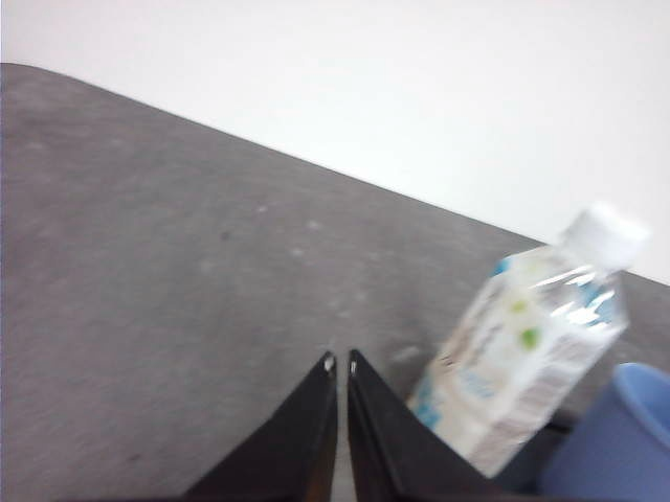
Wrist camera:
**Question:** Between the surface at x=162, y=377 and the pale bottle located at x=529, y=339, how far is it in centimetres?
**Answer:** About 23.0 cm.

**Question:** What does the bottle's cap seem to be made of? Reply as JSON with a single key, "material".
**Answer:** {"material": "plastic"}

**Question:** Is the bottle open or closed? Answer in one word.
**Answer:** Closed

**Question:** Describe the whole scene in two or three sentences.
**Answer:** A speckled dark gray surface fills most of the view, with a plain white background behind it. On the right are a white bottle with blue and green markings and, partly cut off by the edge, a blue cup-like container. Dark gripper fingers reach in from the bottom, and the left side of the surface is bare.

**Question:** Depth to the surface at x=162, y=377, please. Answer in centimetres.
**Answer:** Approximately 31.6 cm.

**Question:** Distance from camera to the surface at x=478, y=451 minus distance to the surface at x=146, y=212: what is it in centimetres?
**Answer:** Close to -20.2 cm.

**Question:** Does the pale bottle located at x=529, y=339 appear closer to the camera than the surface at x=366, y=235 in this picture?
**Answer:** yes

